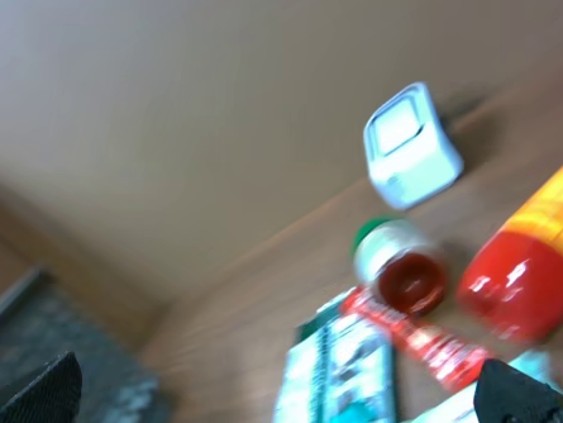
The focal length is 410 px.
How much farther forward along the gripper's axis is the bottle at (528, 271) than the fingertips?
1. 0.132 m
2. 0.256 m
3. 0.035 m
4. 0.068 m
1
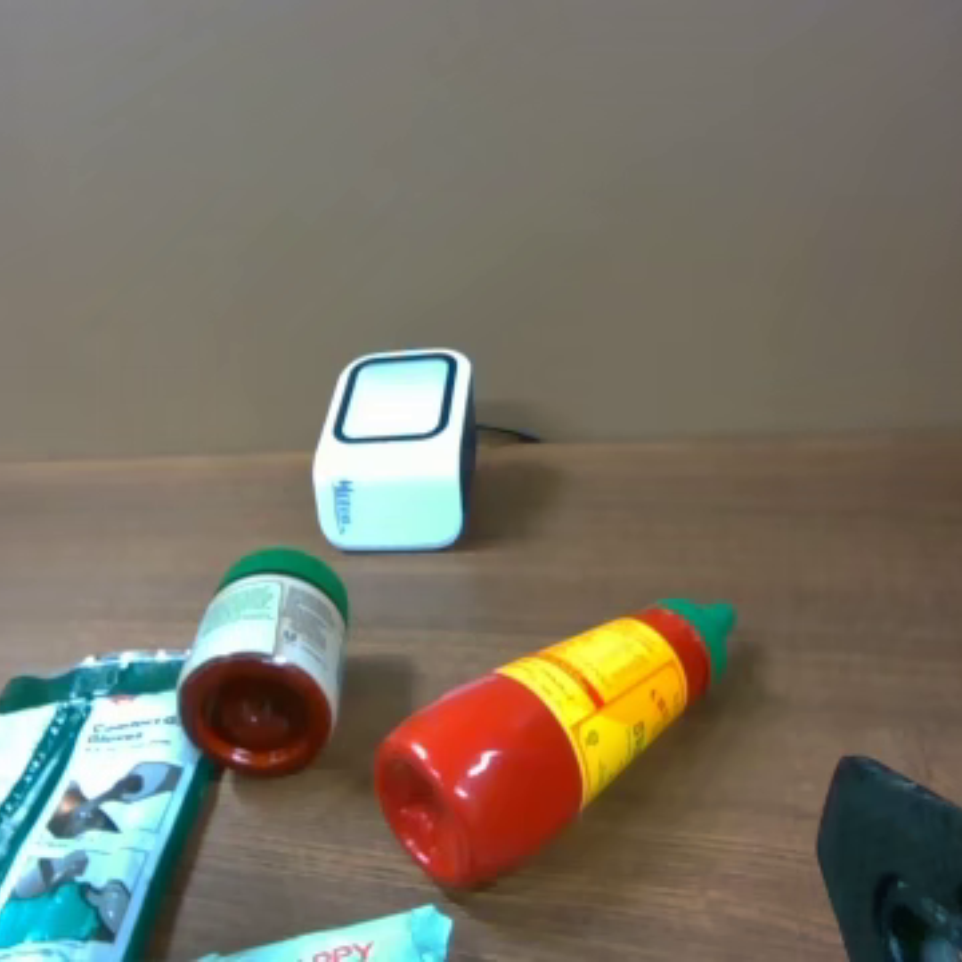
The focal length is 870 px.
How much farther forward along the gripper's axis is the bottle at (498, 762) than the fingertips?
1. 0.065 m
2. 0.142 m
2
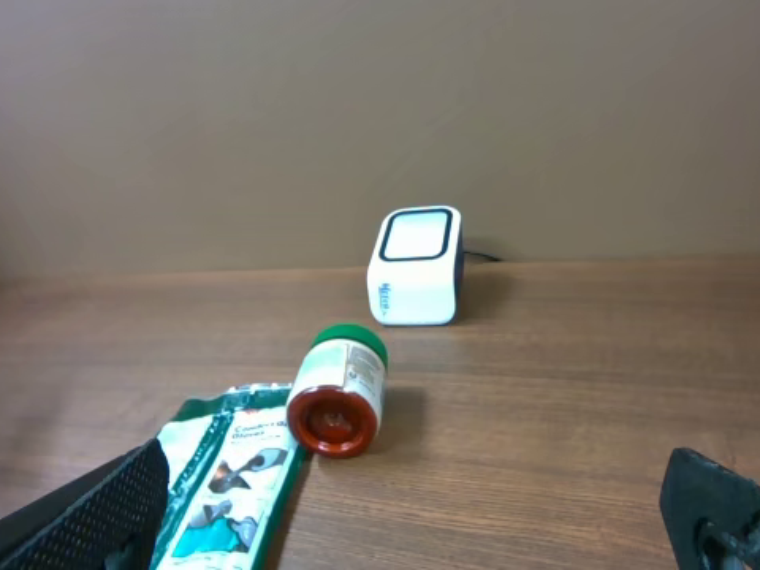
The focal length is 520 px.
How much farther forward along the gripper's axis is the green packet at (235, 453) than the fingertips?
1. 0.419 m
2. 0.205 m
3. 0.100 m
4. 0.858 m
2
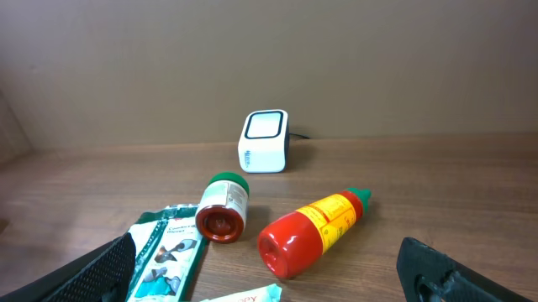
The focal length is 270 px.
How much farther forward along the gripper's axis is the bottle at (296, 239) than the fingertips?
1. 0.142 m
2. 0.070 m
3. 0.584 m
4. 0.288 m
1
